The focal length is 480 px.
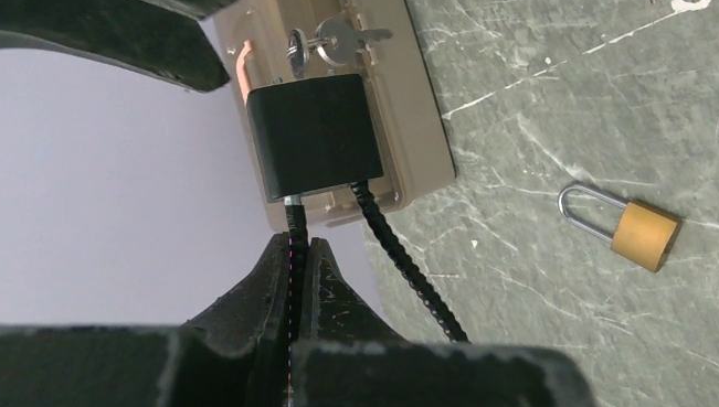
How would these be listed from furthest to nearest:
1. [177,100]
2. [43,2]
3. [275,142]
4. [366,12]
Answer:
1. [177,100]
2. [366,12]
3. [43,2]
4. [275,142]

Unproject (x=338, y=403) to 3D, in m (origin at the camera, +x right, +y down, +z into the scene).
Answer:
(-0.001, 0.013, 0.031)

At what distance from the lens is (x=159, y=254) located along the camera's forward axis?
0.710m

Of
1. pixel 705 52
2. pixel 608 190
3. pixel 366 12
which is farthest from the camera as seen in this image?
pixel 366 12

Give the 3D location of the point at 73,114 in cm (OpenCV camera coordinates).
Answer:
(-42.3, -13.2, 66.9)

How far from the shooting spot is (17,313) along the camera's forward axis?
61.5 cm

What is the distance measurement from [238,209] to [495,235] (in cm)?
40.7

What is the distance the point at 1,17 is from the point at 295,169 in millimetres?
136

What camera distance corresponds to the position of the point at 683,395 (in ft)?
1.603

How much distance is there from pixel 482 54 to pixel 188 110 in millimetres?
462

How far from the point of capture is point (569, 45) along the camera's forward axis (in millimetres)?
496

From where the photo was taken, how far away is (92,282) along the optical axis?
66.2 cm

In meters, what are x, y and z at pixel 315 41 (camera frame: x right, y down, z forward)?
(-0.054, -0.195, 0.565)

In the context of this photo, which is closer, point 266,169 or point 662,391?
point 266,169

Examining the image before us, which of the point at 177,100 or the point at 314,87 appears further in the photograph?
the point at 177,100

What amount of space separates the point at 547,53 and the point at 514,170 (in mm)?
140

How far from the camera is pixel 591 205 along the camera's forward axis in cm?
51.9

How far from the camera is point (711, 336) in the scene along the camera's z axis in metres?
0.455

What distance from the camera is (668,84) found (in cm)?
43.3

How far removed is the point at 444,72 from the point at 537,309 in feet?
1.066

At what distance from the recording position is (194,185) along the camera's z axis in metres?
0.749

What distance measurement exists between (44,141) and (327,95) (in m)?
0.682

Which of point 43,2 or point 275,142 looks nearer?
point 275,142
